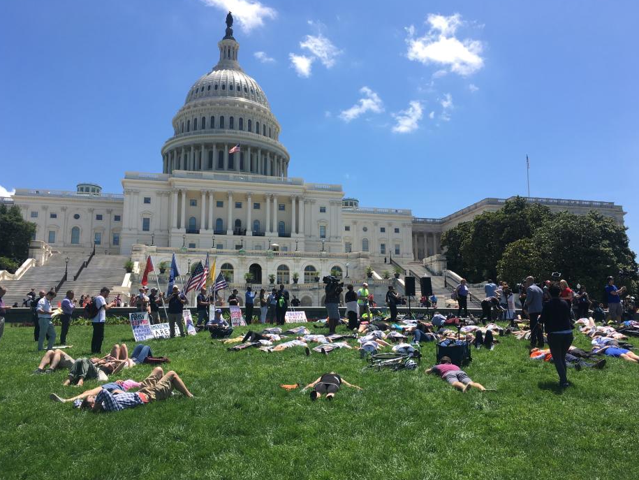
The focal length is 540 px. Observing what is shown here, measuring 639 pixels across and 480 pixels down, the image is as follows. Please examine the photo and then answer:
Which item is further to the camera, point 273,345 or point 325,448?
point 273,345

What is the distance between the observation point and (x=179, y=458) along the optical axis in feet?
24.9

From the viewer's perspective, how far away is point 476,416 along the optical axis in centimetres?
903

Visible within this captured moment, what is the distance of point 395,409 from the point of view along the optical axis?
9447 millimetres

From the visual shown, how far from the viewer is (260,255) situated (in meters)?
69.8

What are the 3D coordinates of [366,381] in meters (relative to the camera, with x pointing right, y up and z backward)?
(1.01, -3.05, -11.56)

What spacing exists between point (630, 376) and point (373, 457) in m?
7.04

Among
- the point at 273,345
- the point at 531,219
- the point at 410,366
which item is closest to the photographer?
the point at 410,366

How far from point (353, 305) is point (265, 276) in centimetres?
4870

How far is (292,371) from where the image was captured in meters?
12.8

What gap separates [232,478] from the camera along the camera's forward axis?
7.01 m

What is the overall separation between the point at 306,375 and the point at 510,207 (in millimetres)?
59255

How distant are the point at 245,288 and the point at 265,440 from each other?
50.8 m

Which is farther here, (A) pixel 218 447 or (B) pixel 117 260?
(B) pixel 117 260

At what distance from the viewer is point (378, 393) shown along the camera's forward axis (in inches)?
414

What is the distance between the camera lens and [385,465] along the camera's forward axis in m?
7.27

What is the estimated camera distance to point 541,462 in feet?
23.8

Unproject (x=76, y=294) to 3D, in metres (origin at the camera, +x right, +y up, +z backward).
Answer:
(-22.84, -5.13, -50.31)

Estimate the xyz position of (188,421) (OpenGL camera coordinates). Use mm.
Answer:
(-2207, -3055, -8998)

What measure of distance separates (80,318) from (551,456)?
26.2 meters

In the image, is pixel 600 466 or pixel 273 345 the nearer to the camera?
pixel 600 466

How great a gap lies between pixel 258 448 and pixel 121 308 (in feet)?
80.7

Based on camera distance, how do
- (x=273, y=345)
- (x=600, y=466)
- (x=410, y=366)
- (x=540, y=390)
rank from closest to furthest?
(x=600, y=466) → (x=540, y=390) → (x=410, y=366) → (x=273, y=345)
